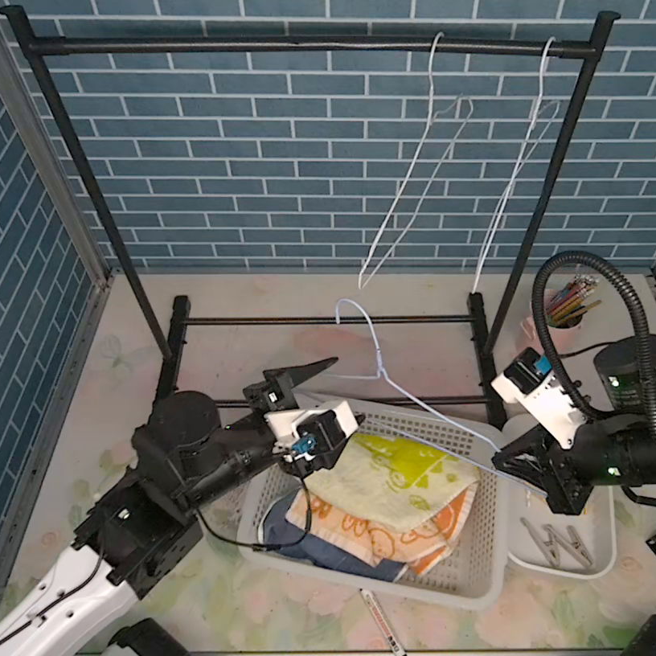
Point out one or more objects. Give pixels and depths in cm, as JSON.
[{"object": "white clothespin", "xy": [551, 541], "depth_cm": 87.1}, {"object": "white clothespin", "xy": [579, 548], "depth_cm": 86.2}]
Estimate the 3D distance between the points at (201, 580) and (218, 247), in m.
0.66
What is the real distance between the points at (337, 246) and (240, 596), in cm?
68.3
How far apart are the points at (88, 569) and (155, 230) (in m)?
0.83
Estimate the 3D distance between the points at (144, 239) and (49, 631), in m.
0.87
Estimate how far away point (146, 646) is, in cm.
65.9
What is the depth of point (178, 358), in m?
1.08
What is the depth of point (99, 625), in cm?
48.3
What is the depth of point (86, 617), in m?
0.47
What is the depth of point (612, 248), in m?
1.25
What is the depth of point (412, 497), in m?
0.84
